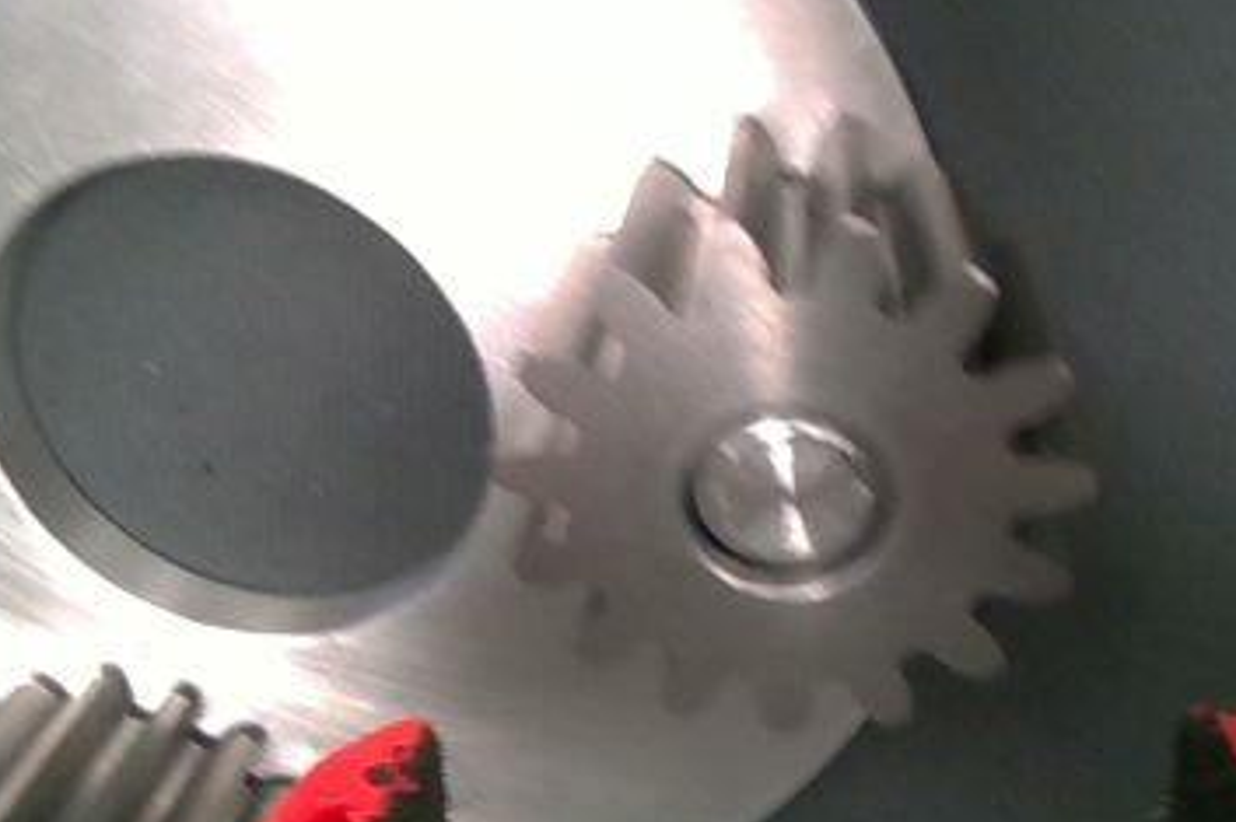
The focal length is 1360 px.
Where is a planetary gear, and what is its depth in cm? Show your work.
Pixel: (789, 480)
Edge pixels: (666, 674), (958, 222)
Apparent size = sqrt((958 - 666)**2 + (674 - 222)**2) = 538 px
Physical size ~ 4.3 cm
Depth = focal length * physical size / apparent size = 1360 * 4.3 / 538 = 10.9 cm
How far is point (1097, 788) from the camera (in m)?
0.147
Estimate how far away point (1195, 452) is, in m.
0.128
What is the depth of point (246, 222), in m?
0.124
